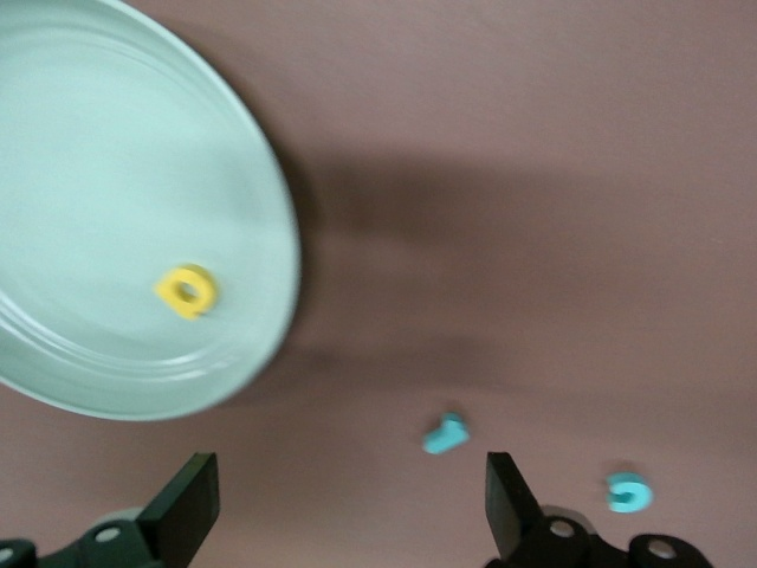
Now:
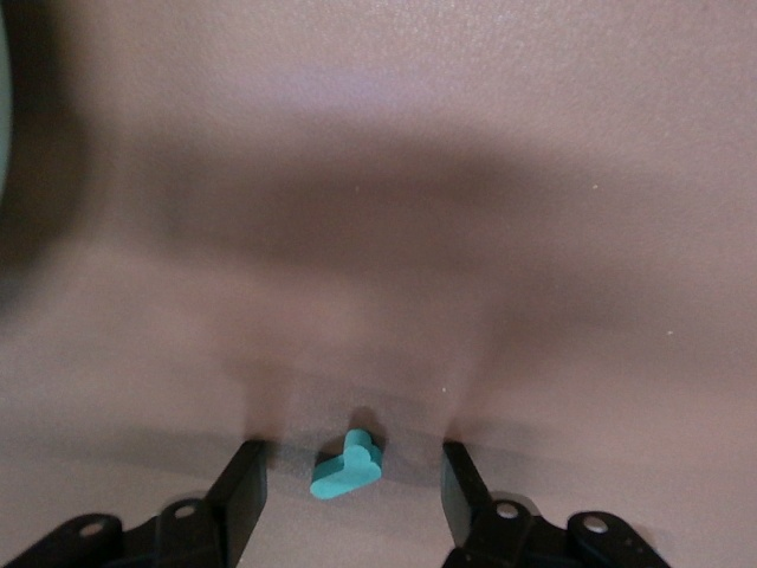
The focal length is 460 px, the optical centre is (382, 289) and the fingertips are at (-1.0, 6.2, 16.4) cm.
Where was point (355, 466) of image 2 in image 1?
[451, 434]
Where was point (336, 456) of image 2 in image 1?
[437, 428]
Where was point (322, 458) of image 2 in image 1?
[428, 429]
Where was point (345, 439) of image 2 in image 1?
[442, 418]
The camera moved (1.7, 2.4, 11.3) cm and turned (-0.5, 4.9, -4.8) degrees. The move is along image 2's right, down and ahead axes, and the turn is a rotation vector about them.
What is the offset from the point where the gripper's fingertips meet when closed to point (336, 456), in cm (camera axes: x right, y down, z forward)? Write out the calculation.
Match in image 1: (437, 428)
Lens distortion: small
With the camera's turn undone = (437, 428) rotated by (0.5, -4.9, 4.8) degrees = (386, 425)
Parallax in x = 386 - 336 = 50 px
Pixels from centre = 386 - 382 = 4 px
Depth = (focal length × move right - pixels from centre × move ahead) / parallax = (460 × 1.7 - 4 × 11.3) / 50 = (782 - 45.2) / 50 = 736.8 / 50 = 14.7 cm
Right of the camera = (x - centre x) × depth / focal length = (336 - 382) × 14.7 / 460 = -1.5 cm
Down from the camera = (y - centre y) × depth / focal length = (456 - 289) × 14.7 / 460 = 5.3 cm
From the fingertips = (right, down, depth) - fingertips = (-1.5, 5.3, 14.7) - (-1.0, 6.2, 16.4) = (-0.5, -0.9, -1.7) cm
If I closed now, would that point be between the fingertips? maybe
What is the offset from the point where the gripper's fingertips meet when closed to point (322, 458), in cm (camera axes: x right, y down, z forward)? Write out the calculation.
Match in image 1: (428, 429)
Lens distortion: small
With the camera's turn undone = (428, 429) rotated by (0.5, -4.9, 4.8) degrees = (377, 426)
Parallax in x = 377 - 322 = 55 px
Pixels from centre = 377 - 382 = -5 px
Depth = (focal length × move right - pixels from centre × move ahead) / parallax = (460 × 1.7 - (-5) × 11.3) / 55 = (782 - (-56.5)) / 55 = 838.5 / 55 = 15.2 cm
Right of the camera = (x - centre x) × depth / focal length = (322 - 382) × 15.2 / 460 = -2.0 cm
Down from the camera = (y - centre y) × depth / focal length = (458 - 289) × 15.2 / 460 = 5.6 cm
From the fingertips = (right, down, depth) - fingertips = (-2.0, 5.6, 15.2) - (-1.0, 6.2, 16.4) = (-1.0, -0.6, -1.2) cm
If I closed now, would that point be between the fingertips? yes
